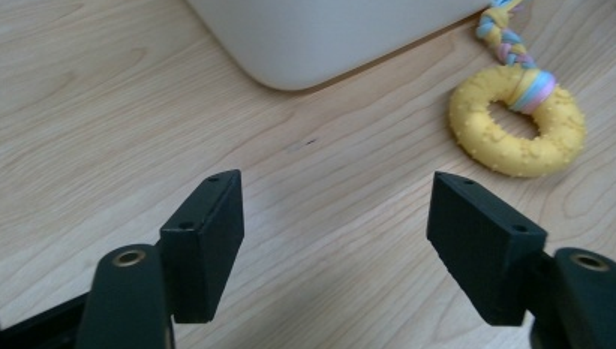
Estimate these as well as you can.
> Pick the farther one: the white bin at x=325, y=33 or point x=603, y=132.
point x=603, y=132
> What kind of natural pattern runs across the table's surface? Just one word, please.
Woodgrain
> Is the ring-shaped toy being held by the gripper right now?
No, it isn't.
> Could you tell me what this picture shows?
Two black gripper fingers reach over a light wooden surface, with a yellow ring on a pastel braided rope and the edge of a white container nearby.
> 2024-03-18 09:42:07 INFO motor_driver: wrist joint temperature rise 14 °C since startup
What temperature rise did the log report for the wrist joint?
The log reported a rise of 14 °C.
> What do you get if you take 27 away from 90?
It's 63.
